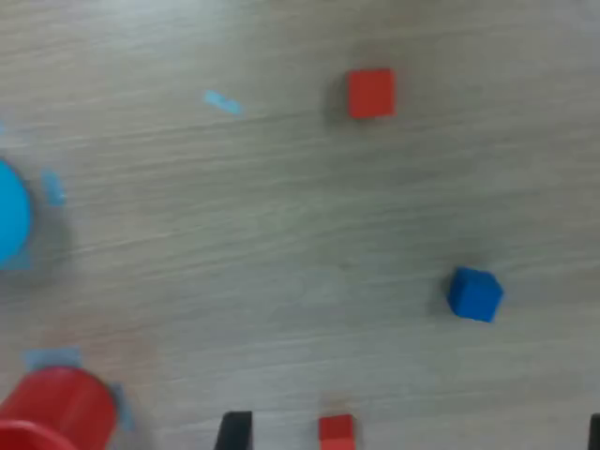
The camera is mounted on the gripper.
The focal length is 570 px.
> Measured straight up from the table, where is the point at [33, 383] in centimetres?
2.4 centimetres
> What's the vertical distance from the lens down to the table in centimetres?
36.2 centimetres
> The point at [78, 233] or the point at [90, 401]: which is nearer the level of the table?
the point at [78, 233]
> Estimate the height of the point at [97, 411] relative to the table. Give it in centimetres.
2.7 centimetres
